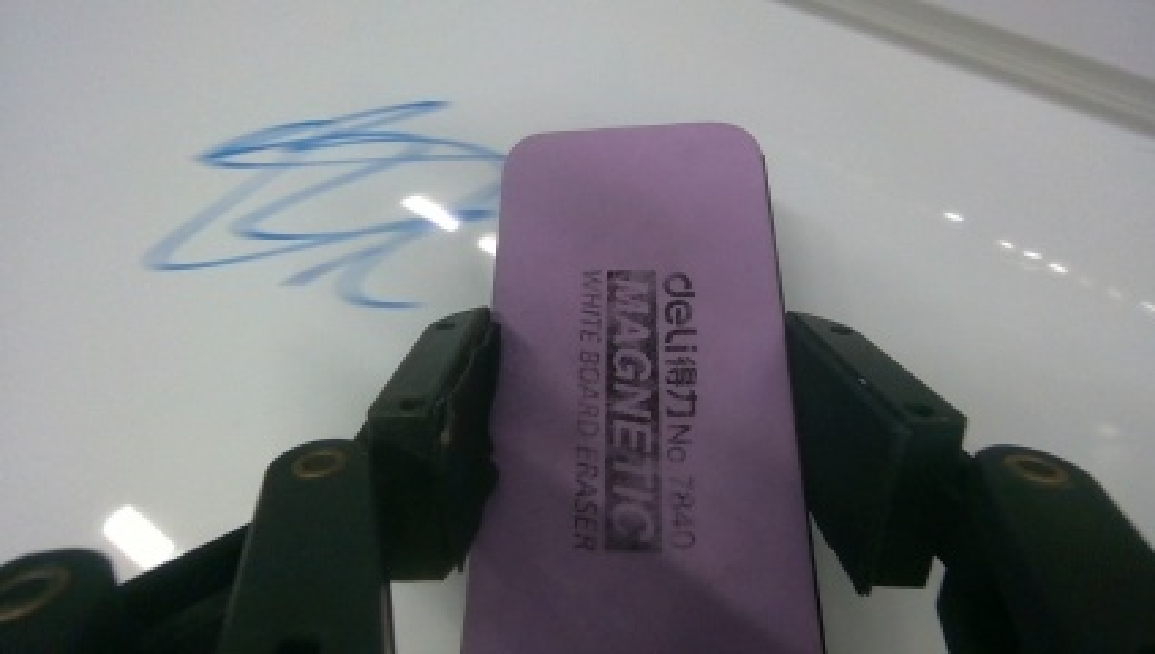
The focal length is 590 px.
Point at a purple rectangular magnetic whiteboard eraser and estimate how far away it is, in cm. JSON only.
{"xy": [638, 557], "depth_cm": 7.6}
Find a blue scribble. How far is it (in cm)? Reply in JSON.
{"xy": [355, 143], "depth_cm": 15.4}
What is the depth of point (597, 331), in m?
0.087
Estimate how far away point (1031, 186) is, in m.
0.143
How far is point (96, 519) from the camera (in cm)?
12.0
